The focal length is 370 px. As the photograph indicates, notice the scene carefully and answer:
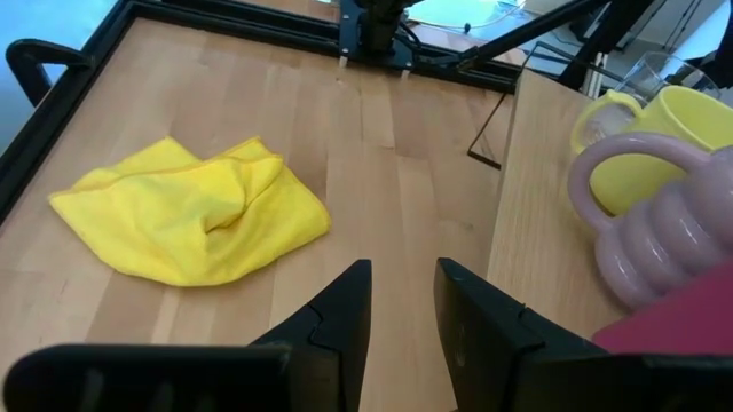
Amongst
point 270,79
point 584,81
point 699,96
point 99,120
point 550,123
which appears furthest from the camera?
point 584,81

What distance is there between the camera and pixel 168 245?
315mm

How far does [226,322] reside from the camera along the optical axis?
1.086ft

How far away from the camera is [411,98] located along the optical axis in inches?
23.69

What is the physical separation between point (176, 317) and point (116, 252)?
8.1cm

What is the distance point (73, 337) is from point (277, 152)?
270 millimetres

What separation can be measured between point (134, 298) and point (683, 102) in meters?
0.490

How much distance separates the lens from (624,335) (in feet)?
0.718

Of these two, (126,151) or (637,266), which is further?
(126,151)

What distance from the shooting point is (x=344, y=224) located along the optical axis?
425 millimetres

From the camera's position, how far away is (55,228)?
33.9cm

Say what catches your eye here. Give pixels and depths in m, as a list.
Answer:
- purple mug (663, 223): 0.227 m
- red cup (677, 326): 0.189 m

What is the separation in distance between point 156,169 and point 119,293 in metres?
0.134

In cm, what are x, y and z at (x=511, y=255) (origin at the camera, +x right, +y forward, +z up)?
(10.2, 26.8, -3.4)

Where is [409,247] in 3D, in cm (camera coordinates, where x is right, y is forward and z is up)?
(4.6, 43.0, -4.4)

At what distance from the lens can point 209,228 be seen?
327 mm

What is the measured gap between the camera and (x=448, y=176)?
1.693 ft

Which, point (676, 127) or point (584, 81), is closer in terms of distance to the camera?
point (676, 127)
